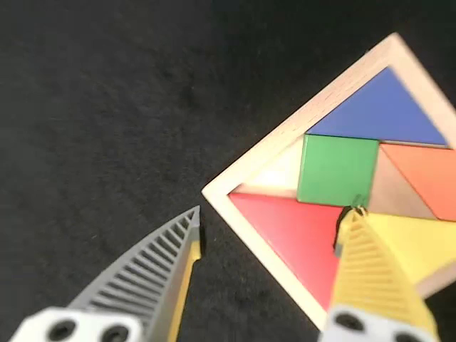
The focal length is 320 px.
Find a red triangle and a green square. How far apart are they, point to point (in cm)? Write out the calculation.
Red triangle: pixel (285, 228), depth ≈ 17.2 cm
Green square: pixel (336, 172), depth ≈ 15.8 cm
Offset in the image plane ≈ 3.7 cm
Depth offset = 17.2 - 15.8 = 1.4 cm
Straight-line distance = √(offset in the image plane² + depth offset²) = √(3.7² + 1.4²) = 4.0 cm
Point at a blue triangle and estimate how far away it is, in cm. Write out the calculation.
Pixel: (381, 115)
Opposite edges: (377, 138), (382, 70)
Size in the image = √((382 - 377)² + (138 - 70)²) = 68 px
Real size ≈ 3.1 cm
Depth = focal length · real size / size in the image = 320 · 3.1 / 68 = 14.6 cm
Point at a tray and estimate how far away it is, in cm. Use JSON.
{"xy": [267, 149], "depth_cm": 16.5}
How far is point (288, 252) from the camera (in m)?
0.174
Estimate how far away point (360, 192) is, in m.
0.158
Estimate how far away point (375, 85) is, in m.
0.147
